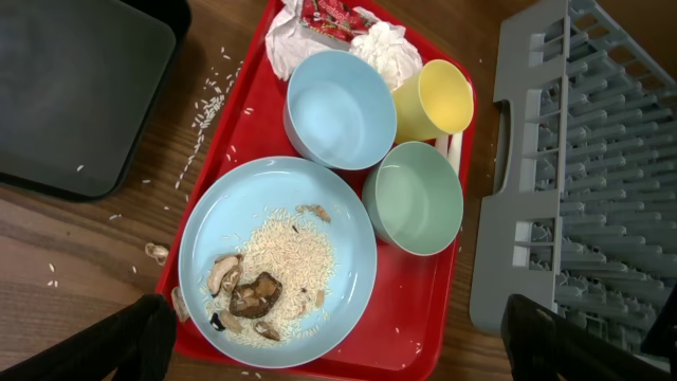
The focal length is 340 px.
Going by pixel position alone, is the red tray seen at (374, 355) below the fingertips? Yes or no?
yes
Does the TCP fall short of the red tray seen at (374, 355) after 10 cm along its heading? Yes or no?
yes
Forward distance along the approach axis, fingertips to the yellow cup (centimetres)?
32.7 cm
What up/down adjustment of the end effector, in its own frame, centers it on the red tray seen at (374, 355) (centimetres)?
down by 23.8 cm
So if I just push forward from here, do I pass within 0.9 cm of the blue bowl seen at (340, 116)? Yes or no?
no
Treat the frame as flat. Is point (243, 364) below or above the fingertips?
below
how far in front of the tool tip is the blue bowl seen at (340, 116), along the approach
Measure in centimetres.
30.3 cm
